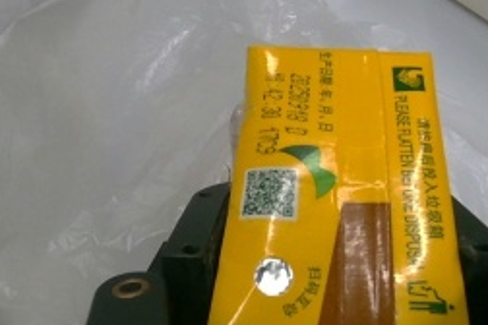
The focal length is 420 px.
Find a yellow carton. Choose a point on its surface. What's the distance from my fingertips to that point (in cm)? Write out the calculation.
Where the fingertips would meet: at (311, 219), depth: about 11.4 cm
Yellow carton: at (339, 312), depth: about 6.9 cm
Forward = object depth - fingertip depth = 6.9 - 11.4 = -4.5 cm
Right of the fingertips: about 0.1 cm
Down from the fingertips: about 1.3 cm
Total distance = sqrt(forward^2 + right^2 + down^2) = sqrt((-4.5)^2 + 0.1^2 + 1.3^2) = 4.7 cm
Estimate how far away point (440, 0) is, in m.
0.251
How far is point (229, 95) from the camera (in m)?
0.216
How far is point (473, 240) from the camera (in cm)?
7.7
